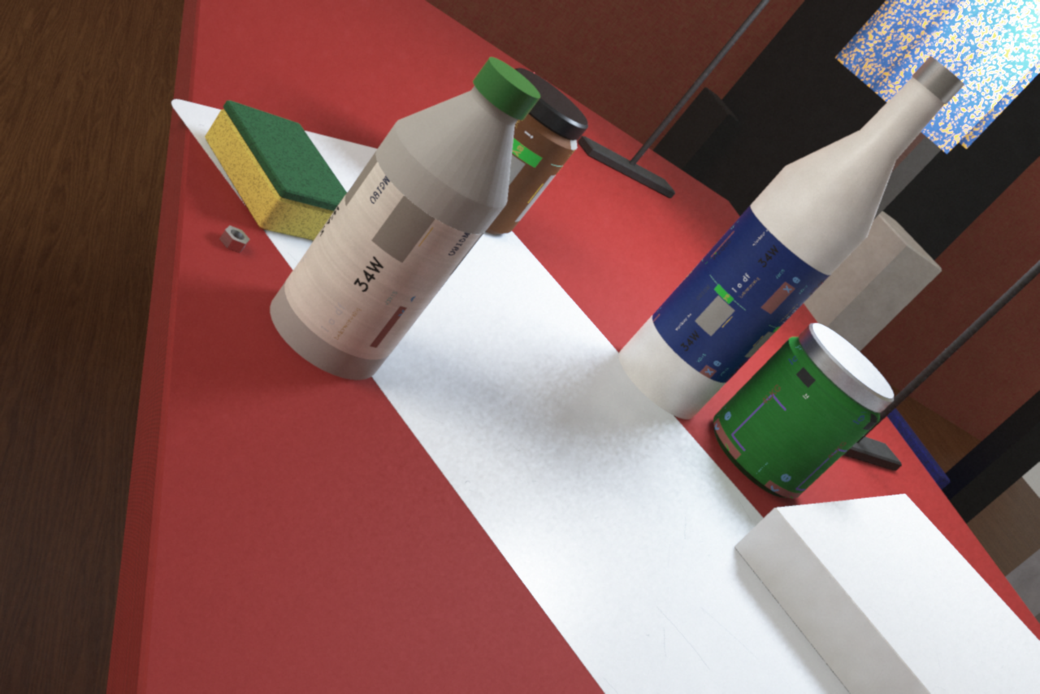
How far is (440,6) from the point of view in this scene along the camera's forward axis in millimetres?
3544

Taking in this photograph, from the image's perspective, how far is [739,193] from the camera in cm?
317.1

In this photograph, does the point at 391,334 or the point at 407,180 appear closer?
the point at 407,180

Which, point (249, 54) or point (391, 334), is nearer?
point (391, 334)

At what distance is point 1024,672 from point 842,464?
0.269 metres

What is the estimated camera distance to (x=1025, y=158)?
8.975 feet

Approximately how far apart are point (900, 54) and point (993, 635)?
58.7 cm

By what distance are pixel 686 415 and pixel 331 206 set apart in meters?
0.325

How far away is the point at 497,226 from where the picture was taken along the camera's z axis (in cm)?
82.5

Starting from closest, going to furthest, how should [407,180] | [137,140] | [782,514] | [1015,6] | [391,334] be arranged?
[407,180]
[391,334]
[782,514]
[1015,6]
[137,140]

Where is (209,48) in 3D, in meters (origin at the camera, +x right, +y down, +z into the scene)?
(-0.223, -0.214, 0.759)

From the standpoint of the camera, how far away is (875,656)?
62.3 cm

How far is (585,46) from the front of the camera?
3.721 meters

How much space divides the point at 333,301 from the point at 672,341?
32.6 cm

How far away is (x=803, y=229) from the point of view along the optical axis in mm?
721

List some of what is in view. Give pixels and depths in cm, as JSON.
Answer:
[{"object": "nut", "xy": [234, 239], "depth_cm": 56.2}, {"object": "bottle", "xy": [777, 253], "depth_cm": 73.0}]

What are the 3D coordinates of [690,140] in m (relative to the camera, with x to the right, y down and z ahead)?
(0.545, -0.660, 3.385)

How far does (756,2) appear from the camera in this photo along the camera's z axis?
3741mm
